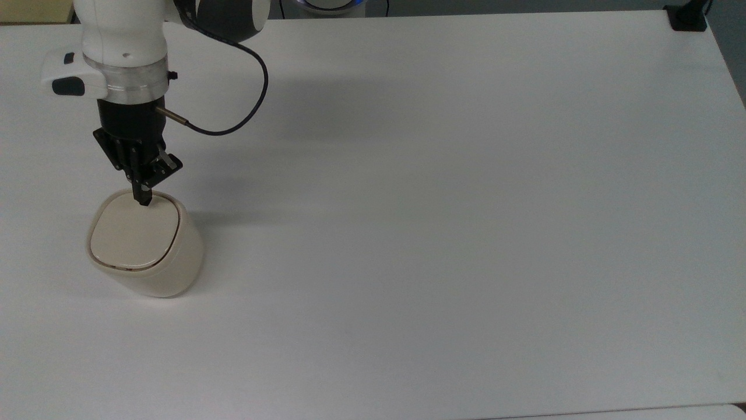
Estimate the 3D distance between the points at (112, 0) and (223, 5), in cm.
11.1
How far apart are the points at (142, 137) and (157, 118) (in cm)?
2.9
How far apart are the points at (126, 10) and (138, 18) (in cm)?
1.4
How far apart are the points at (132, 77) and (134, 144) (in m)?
0.117
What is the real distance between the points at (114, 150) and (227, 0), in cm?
26.7
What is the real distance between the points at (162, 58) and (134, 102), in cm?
5.8
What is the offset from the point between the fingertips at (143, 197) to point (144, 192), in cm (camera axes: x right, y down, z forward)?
1.2, -0.6, -2.2
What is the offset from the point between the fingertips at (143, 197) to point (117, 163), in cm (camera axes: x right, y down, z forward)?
-1.6, -4.5, -4.1
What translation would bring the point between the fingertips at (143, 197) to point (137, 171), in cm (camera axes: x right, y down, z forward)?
1.9, -3.2, -6.0
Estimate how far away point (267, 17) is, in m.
0.613
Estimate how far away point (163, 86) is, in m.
0.595
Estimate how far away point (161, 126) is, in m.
0.636
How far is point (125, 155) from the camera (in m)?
0.665
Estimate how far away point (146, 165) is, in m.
0.669
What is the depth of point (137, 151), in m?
0.645
